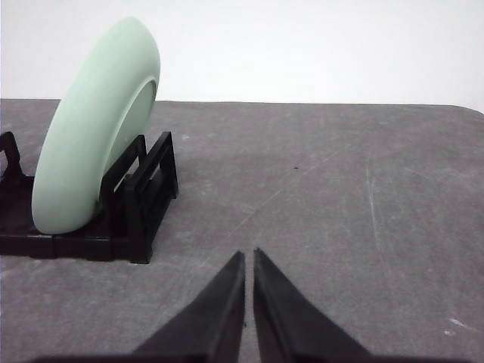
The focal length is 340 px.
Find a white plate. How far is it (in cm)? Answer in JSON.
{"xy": [103, 111], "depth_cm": 22.9}
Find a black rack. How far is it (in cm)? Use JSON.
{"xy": [134, 200], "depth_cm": 27.2}
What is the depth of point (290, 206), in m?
0.38
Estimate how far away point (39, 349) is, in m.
0.23
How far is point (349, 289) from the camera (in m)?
0.28
